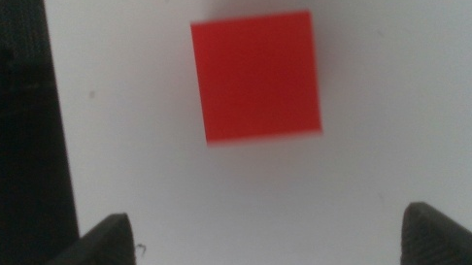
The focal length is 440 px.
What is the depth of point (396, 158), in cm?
23.1
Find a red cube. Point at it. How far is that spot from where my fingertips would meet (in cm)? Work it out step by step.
Where the fingertips would meet: at (275, 238), depth ≈ 11.9 cm
Red cube: at (252, 49), depth ≈ 17.1 cm
Forward = object depth − fingertip depth = 17.1 − 11.9 = 5.2 cm
Right of the fingertips ≈ -0.7 cm
Down from the fingertips ≈ -6.1 cm
Straight-line distance = √(forward² + right² + down²) = √(5.2² + (-0.7)² + (-6.1)²) = 8.0 cm
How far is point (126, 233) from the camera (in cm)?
11.3
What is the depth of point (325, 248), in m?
0.238
